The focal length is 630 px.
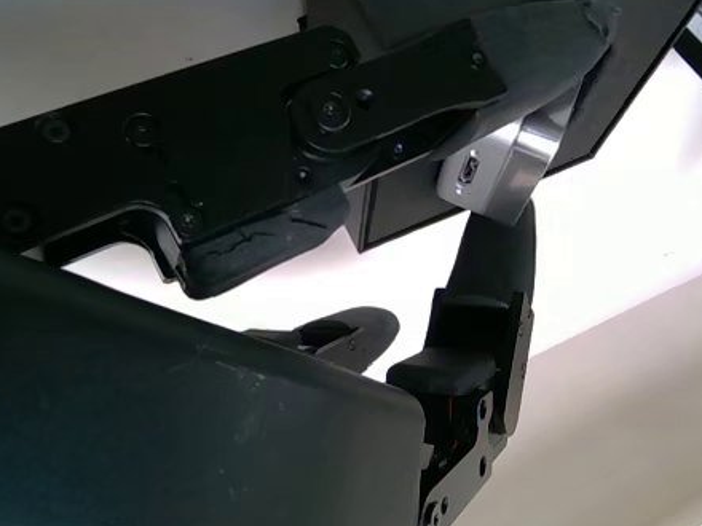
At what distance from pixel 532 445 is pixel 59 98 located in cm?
78.8

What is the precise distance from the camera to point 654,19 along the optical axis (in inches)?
5.67

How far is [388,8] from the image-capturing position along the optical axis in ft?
0.371

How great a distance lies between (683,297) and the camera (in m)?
0.903

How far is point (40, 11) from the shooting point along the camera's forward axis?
0.406 feet

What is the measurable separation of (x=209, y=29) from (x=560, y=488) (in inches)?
31.63

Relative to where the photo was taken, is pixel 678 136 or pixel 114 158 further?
pixel 678 136

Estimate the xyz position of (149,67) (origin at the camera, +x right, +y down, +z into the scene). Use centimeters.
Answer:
(-4.7, -4.5, 14.6)

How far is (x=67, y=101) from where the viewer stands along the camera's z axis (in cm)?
14.4

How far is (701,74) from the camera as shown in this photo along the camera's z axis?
19.6 cm

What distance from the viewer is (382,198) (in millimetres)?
164

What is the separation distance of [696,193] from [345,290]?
12.29 inches

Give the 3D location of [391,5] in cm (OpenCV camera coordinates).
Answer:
(0.7, -4.8, 11.4)

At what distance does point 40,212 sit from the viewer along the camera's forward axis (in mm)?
74

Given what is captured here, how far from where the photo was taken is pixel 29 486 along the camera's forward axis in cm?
5.4

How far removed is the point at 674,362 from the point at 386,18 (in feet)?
2.981

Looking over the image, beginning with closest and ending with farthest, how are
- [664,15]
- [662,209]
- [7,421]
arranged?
[7,421] < [664,15] < [662,209]

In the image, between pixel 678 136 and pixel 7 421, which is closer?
pixel 7 421

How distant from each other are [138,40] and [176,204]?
7.7 cm

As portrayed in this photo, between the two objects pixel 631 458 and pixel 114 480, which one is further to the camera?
pixel 631 458

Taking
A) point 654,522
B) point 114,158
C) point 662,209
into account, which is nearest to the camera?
point 114,158

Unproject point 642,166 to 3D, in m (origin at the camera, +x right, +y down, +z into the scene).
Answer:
(0.171, -0.057, 0.357)
